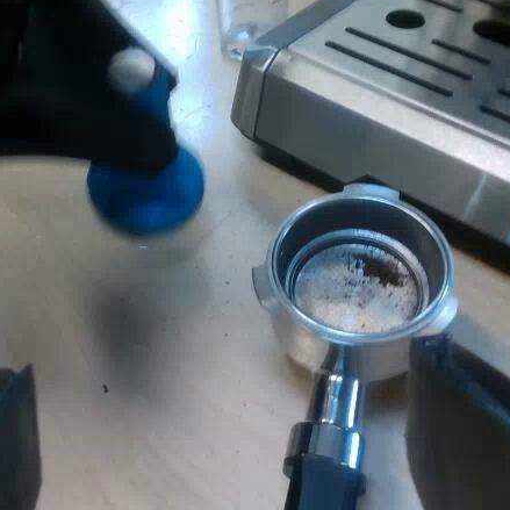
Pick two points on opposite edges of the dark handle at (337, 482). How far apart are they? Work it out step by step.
Physical span ≈ 2.2 cm
Edges: (291, 482), (363, 482)
Span in pixels = 363 - 291 = 72 px
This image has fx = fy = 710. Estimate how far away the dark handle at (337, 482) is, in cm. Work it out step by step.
Distance = focal length * physical span / span in pixels = 710 * 2.2 / 72 = 21.7 cm
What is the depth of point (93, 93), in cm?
24.0
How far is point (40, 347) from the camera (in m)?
0.298
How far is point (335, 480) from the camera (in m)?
0.216
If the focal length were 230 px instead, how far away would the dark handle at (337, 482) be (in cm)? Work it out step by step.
Distance = focal length * physical span / span in pixels = 230 * 2.2 / 72 = 7.0 cm
